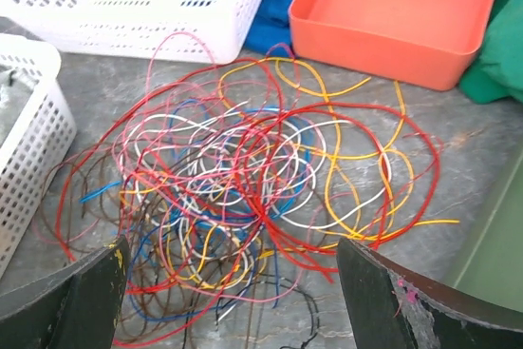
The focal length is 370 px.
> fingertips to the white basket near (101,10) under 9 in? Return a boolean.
False
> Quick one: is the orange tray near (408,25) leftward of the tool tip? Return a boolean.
False
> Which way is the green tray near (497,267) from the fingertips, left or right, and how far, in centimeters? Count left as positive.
-21.9
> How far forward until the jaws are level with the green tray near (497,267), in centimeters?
7.1
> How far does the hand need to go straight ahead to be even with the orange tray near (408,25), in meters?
0.333
